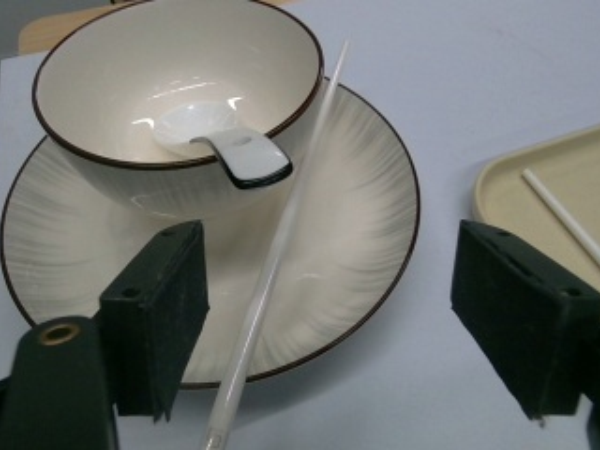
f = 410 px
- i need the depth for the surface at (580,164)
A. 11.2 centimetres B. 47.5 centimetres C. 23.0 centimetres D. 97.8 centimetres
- C
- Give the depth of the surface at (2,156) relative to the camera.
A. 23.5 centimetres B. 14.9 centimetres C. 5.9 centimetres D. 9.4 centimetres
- A
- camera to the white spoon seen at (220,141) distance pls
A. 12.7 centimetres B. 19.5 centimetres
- A
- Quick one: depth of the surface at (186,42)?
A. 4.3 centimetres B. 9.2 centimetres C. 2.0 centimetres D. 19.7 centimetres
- D
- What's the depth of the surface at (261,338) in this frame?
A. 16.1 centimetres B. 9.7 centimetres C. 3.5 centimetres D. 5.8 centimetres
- A
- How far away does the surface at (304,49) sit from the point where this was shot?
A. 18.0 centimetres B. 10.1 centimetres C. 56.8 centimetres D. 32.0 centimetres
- A
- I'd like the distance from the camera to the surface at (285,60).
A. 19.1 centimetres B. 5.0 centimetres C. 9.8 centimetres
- A
